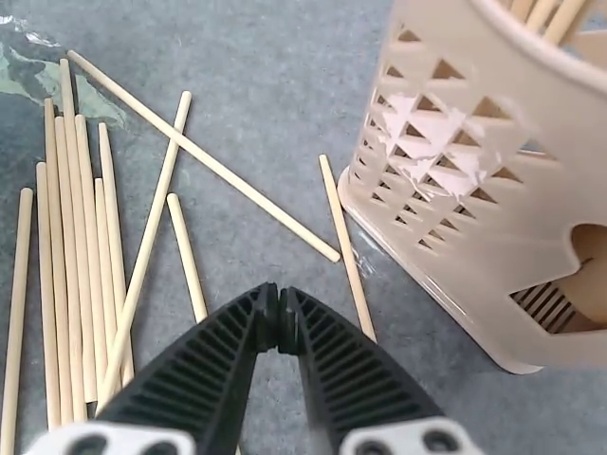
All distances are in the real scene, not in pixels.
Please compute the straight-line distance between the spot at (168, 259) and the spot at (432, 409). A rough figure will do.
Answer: 0.18 metres
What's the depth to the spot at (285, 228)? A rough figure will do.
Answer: 0.24 metres
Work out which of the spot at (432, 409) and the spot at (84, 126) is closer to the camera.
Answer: the spot at (432, 409)
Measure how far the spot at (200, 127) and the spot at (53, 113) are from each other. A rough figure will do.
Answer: 0.09 metres
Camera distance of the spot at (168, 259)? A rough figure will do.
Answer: 0.23 metres
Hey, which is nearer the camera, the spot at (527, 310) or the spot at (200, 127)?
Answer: the spot at (527, 310)
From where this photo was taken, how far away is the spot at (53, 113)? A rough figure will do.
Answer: 0.26 metres
